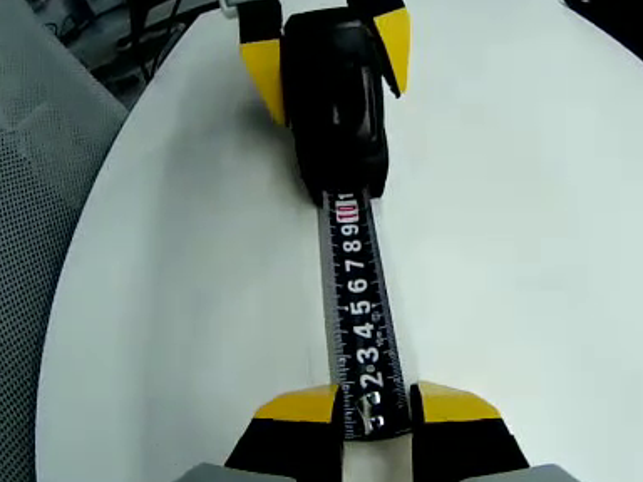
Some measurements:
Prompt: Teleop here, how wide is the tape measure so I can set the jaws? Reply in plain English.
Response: Somewhere near 2.4 cm.

